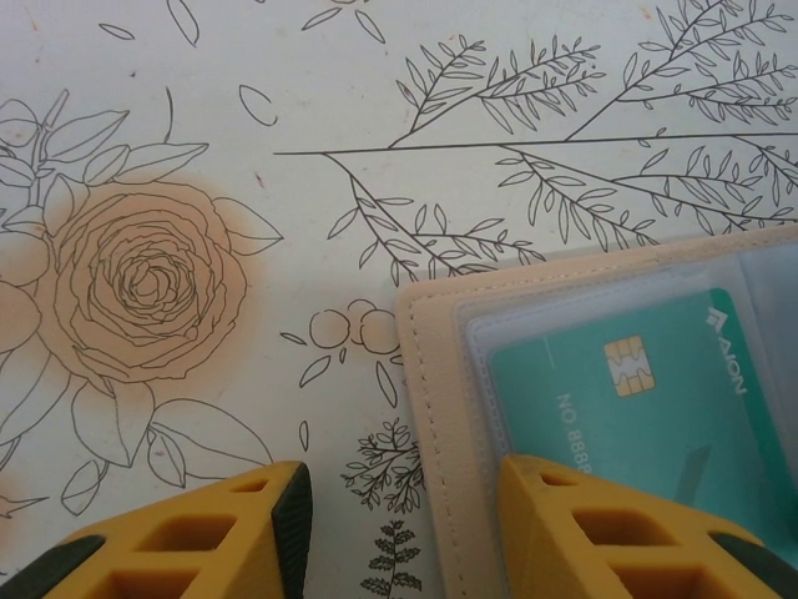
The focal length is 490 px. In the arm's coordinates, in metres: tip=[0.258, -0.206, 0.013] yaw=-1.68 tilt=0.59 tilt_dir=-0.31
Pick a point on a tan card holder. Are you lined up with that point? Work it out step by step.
Tan card holder: at (450, 431)
Where the gripper would land: (399, 475)
Offset right in the picture ~ 0.010 m
Offset up in the picture ~ 0.008 m
Picture right, in the arm's axes = (cos(yaw), sin(yaw)) = (cos(-1.68), sin(-1.68)) = (-0.109, -0.994)
Picture up, in the arm's axes = (-sin(yaw), cos(yaw)) = (0.994, -0.109)
Move = offset right * picture right + offset up * picture up = 0.010 * (-0.109, -0.994) + 0.008 * (0.994, -0.109) = (0.007, -0.011) m
Goal = tip + move = (0.258, -0.206) + (0.007, -0.011) = (0.265, -0.217) m
Distance to move = sqrt(0.007**2 + (-0.011)**2) = 0.013 m
Lined up (within 0.02 m)? 0.013 < 0.02, so yes
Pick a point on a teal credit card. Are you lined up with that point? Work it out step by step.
Teal credit card: at (644, 398)
Where the gripper would land: (399, 475)
Offset right in the picture ~ 0.050 m
Offset up in the picture ~ 0.015 m
Picture right, in the arm's axes = (cos(yaw), sin(yaw)) = (cos(-1.68), sin(-1.68)) = (-0.109, -0.994)
Picture up, in the arm's axes = (-sin(yaw), cos(yaw)) = (0.994, -0.109)
Move = offset right * picture right + offset up * picture up = 0.050 * (-0.109, -0.994) + 0.015 * (0.994, -0.109) = (0.009, -0.051) m
Goal = tip + move = (0.258, -0.206) + (0.009, -0.051) = (0.267, -0.257) m
Distance to move = sqrt(0.009**2 + (-0.051)**2) = 0.052 m
Lined up (within 0.02 m)? 0.052 >= 0.02, so no
